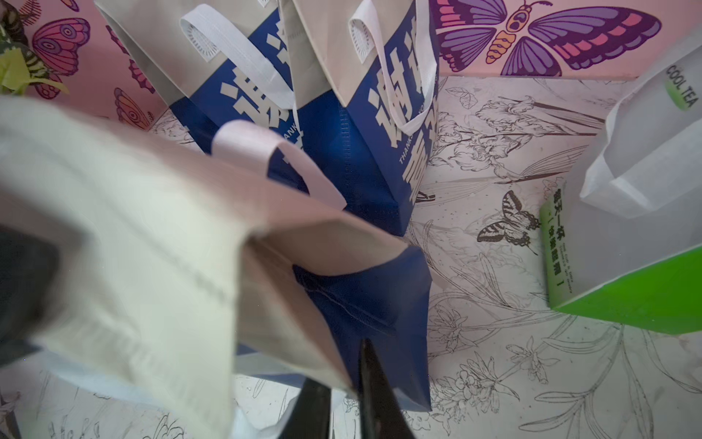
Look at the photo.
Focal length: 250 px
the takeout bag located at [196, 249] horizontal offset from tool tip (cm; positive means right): -2.9
